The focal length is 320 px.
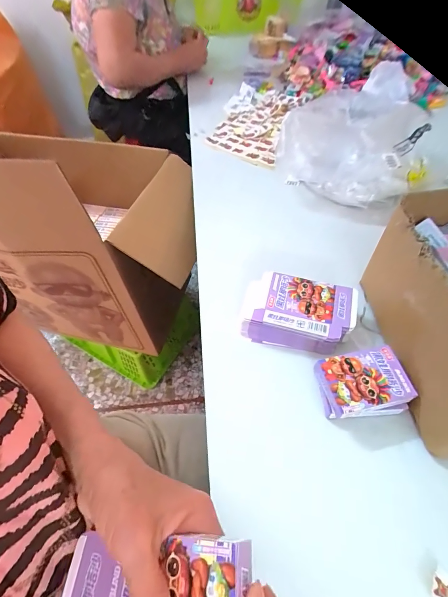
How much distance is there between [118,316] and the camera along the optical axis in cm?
82.4

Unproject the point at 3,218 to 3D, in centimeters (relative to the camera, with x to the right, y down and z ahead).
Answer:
(-38.0, -13.8, 54.3)

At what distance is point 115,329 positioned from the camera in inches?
35.02

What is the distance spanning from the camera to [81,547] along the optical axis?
0.709ft

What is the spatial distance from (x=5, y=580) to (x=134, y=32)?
3.569 ft

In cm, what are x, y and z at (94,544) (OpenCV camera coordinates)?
(-8.7, 16.6, 21.3)

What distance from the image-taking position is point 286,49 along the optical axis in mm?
1003

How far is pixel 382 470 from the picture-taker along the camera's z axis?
13.65 inches

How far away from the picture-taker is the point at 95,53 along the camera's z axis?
2.923 ft

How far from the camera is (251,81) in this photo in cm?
98.6

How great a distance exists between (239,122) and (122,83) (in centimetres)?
39.4

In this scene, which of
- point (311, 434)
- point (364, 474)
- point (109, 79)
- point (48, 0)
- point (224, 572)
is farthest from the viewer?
point (48, 0)

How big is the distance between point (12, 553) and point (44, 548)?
2.6 cm

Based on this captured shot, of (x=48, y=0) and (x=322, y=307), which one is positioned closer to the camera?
(x=322, y=307)

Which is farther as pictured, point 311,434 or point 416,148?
point 416,148

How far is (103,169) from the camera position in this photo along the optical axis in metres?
0.892

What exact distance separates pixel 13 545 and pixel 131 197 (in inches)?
34.99

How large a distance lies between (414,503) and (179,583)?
268 millimetres

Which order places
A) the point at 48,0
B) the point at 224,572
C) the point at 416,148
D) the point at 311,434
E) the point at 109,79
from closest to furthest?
the point at 224,572, the point at 311,434, the point at 416,148, the point at 109,79, the point at 48,0

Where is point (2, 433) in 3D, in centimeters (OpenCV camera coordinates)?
(-12.7, 7.7, 18.0)

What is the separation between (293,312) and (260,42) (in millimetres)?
1125

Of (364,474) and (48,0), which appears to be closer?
(364,474)

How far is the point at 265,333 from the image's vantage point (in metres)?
0.436
